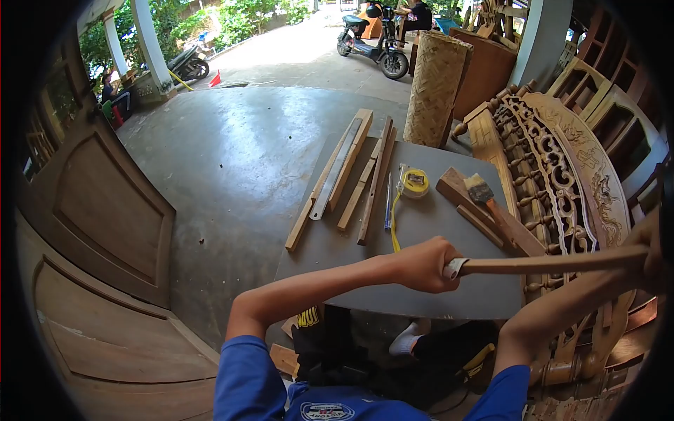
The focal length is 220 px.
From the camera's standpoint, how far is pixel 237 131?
4.417 ft

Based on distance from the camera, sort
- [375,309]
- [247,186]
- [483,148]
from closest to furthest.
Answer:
[375,309] < [483,148] < [247,186]

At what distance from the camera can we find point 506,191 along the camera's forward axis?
671 millimetres

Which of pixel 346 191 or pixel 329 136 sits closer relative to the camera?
pixel 346 191

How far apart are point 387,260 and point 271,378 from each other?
19.1cm

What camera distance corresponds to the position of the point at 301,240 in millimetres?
370

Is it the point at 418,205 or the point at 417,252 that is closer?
the point at 417,252

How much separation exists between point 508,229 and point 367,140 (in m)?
0.381

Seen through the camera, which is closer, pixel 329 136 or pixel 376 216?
pixel 376 216

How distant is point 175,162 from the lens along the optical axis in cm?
121.6

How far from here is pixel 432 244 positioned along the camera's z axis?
242 mm

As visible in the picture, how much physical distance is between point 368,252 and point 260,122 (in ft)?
4.830

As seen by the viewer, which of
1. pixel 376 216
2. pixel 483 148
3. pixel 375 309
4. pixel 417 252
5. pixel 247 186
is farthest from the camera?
pixel 247 186

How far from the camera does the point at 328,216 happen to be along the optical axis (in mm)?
390

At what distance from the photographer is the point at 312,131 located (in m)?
1.337

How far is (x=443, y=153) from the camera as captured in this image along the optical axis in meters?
0.492

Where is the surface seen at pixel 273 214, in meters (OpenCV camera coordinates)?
(-0.347, -0.002, 0.979)

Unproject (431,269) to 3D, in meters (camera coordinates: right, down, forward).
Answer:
(0.098, 0.063, 0.230)

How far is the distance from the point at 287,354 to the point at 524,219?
3.355 ft

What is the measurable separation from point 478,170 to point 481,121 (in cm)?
83.2

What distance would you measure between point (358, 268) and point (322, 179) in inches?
7.96

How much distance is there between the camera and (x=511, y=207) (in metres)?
0.618

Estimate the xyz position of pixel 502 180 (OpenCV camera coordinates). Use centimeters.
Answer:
(64.7, -14.5, 71.7)
